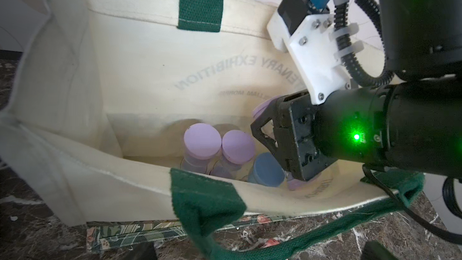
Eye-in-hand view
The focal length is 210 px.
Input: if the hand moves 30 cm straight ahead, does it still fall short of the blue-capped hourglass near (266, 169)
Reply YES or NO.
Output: NO
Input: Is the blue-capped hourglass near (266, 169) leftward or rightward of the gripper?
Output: right
